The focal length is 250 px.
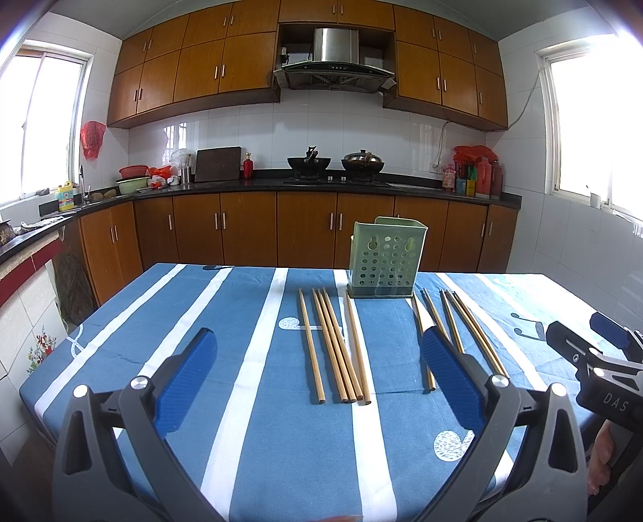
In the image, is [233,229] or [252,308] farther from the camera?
[233,229]

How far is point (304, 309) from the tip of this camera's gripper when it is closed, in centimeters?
28.7

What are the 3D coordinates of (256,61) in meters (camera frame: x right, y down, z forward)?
(-0.472, -1.478, 1.322)

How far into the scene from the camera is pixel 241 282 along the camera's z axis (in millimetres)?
496

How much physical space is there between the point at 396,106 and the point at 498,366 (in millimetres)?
2094

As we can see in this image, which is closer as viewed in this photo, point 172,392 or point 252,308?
point 172,392

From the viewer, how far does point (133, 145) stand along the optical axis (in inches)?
70.96

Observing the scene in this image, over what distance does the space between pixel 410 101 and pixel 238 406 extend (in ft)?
6.80

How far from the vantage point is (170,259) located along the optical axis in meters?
1.63

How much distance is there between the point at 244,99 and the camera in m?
1.62

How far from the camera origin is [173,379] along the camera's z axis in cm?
6.9

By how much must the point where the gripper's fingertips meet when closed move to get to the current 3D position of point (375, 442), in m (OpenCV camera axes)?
(0.053, 0.138, 0.056)

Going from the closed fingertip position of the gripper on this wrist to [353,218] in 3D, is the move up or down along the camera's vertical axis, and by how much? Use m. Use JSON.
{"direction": "up", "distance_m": 0.318}

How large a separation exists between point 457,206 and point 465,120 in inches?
36.87

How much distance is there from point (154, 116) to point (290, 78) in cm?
129.7

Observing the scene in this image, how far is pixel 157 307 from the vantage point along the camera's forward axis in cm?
37.5

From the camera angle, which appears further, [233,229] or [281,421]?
[233,229]

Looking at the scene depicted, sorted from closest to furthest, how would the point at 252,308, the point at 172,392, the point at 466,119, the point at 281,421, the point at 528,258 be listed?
the point at 172,392 → the point at 281,421 → the point at 252,308 → the point at 528,258 → the point at 466,119

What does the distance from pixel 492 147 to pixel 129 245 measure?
329.3 cm

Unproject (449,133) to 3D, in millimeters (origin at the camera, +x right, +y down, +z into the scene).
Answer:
(1221, -1219, 1870)

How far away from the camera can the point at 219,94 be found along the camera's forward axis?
1.41 metres

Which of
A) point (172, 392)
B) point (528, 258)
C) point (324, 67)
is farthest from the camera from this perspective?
point (528, 258)

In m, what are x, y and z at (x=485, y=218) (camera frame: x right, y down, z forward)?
(1.267, -0.337, 1.576)

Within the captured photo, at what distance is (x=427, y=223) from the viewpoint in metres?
1.59

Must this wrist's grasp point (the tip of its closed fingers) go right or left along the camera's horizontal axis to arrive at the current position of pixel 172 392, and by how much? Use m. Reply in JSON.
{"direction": "left", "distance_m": 0.052}

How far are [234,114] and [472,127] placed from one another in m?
2.25

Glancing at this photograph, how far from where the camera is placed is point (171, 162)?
1.83 meters
